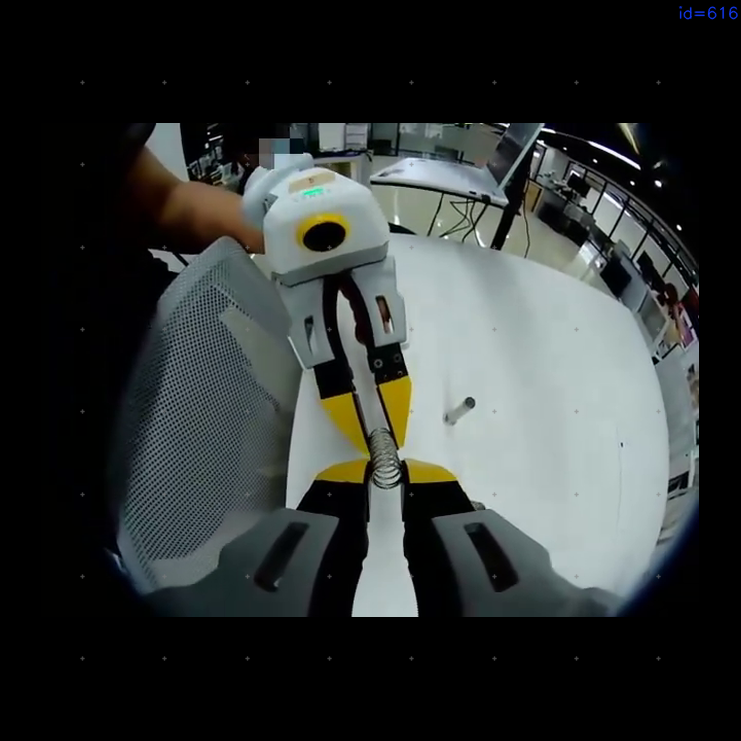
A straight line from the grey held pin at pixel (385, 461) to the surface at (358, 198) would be 5 in long.
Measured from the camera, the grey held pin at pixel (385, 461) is 4 in away.
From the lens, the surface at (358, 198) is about 3 in away.
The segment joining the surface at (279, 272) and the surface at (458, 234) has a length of 80 in.
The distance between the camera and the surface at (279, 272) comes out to 4 in.
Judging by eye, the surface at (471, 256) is 16 in from the camera.
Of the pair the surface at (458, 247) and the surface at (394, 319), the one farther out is the surface at (458, 247).
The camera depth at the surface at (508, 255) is 16 in.
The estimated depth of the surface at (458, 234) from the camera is 63 in.
